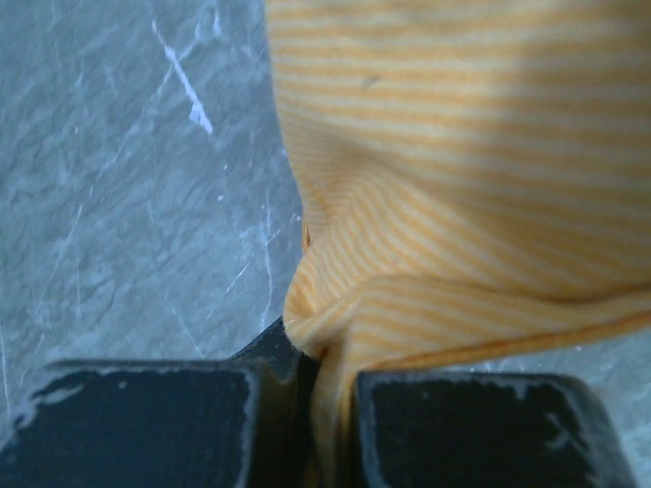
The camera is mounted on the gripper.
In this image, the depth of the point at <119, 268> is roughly 29.9 centimeters.
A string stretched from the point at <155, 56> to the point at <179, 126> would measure 6.1 centimeters.
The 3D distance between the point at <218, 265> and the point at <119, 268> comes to 8.0 centimeters.
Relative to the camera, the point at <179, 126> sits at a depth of 29.7 centimeters.
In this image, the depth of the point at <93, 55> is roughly 31.4 centimeters.
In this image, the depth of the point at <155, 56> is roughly 30.4 centimeters.
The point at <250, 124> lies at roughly 28.7 centimeters from the camera.
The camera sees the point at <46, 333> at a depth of 30.7 centimeters.
